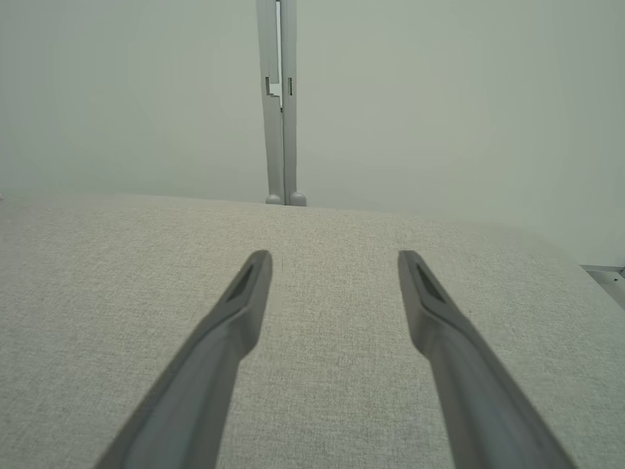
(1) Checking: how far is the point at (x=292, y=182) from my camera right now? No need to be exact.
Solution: Its depth is about 30 in.
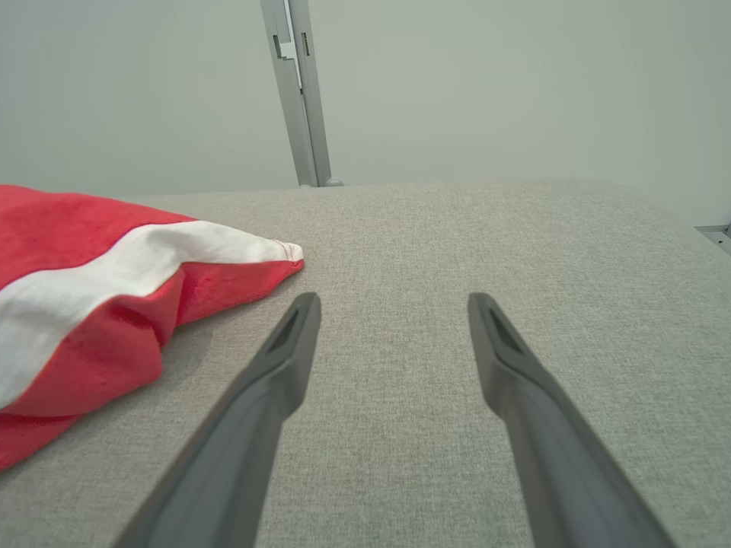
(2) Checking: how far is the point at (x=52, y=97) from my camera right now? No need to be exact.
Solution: Its depth is about 25 in.
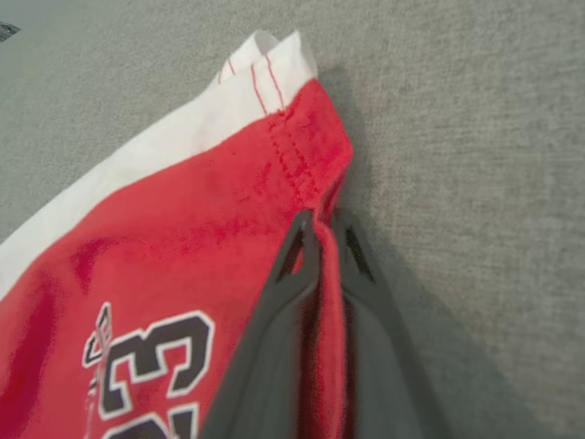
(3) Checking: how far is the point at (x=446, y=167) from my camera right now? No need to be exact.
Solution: Its depth is about 3 in.
